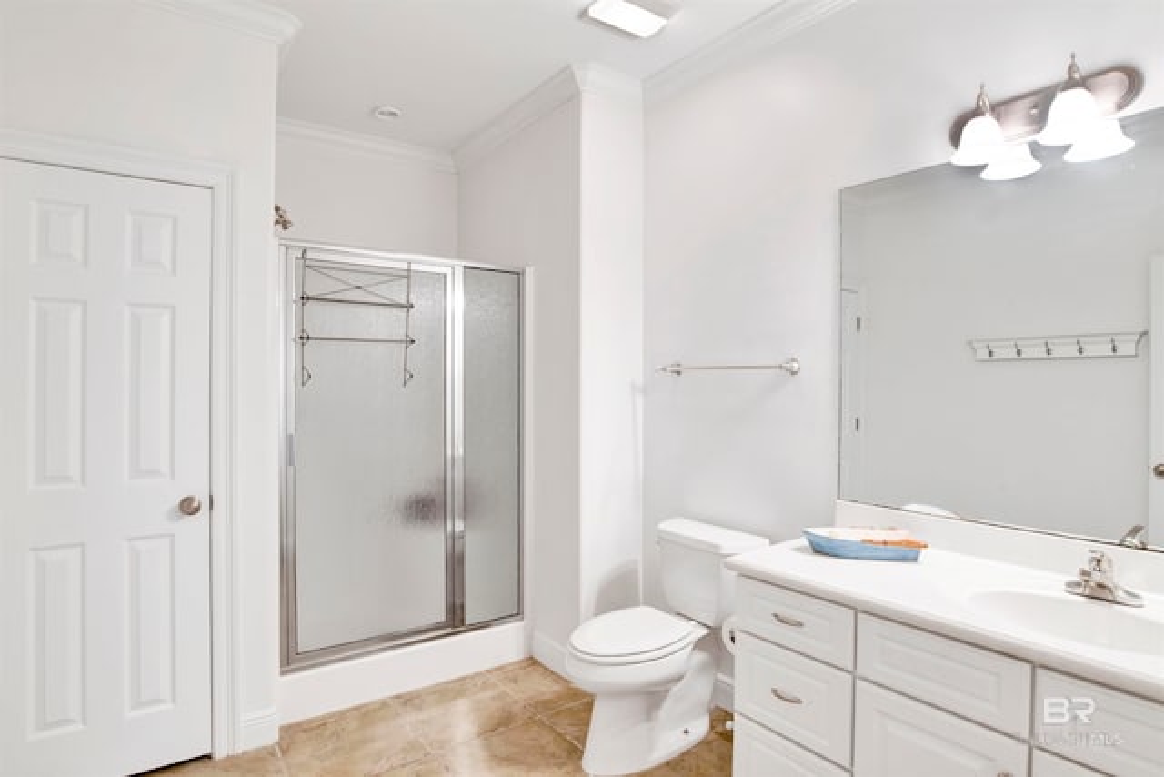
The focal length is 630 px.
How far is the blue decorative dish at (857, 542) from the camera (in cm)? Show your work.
Opposite edges: (805, 540), (927, 545)
True span ≈ 34.3 cm
Apparent span = √((927 − 805)² + (545 − 540)²) = 122 px
Depth = focal length × true span ÷ apparent span = 630 × 34.3 ÷ 122 = 177.1 cm
